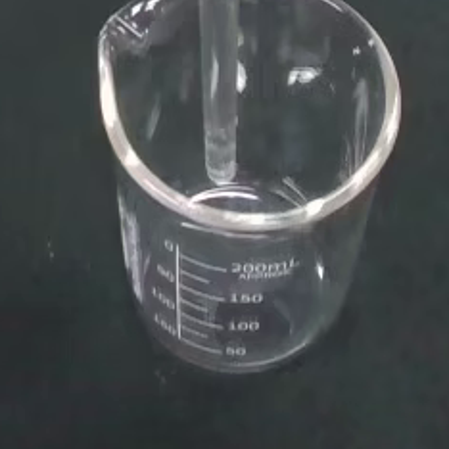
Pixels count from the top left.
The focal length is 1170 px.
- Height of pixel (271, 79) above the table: 6.6 cm
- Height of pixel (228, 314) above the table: 4.5 cm
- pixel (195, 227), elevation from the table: 8.9 cm
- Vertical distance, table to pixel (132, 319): 0.0 cm
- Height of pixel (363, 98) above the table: 8.8 cm
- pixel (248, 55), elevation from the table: 7.3 cm
